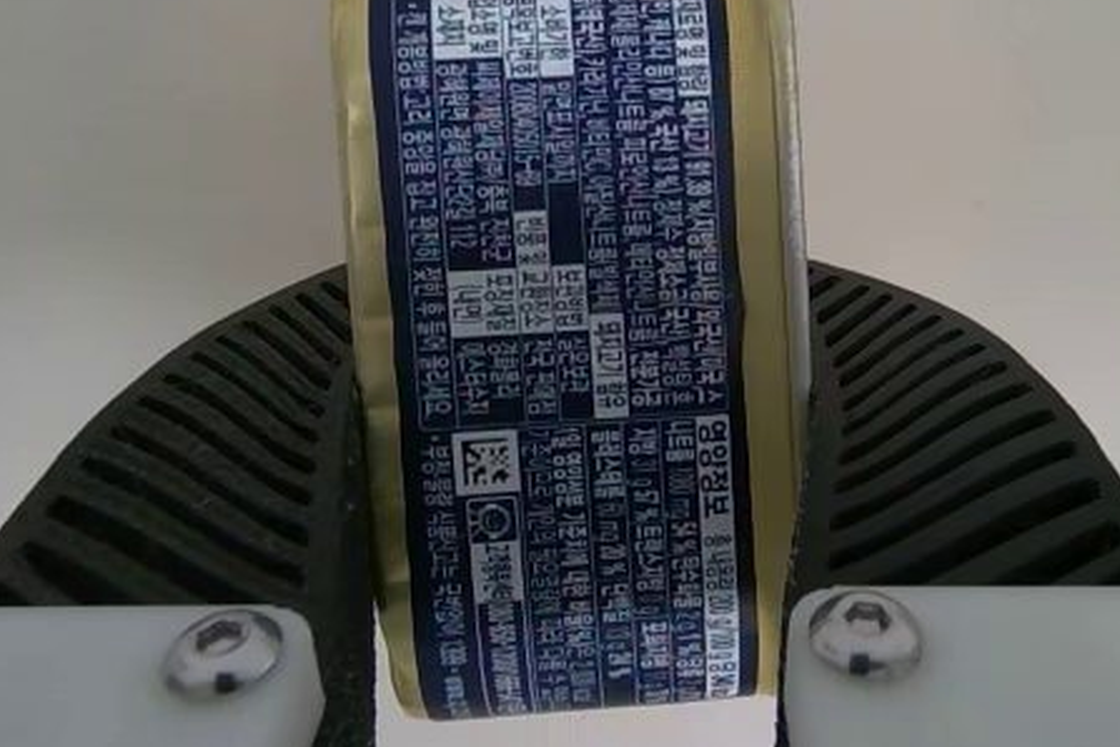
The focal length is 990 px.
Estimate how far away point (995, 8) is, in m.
0.22
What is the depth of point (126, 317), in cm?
18.5
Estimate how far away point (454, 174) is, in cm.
9.5
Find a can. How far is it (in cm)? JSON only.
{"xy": [572, 161], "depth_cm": 9.5}
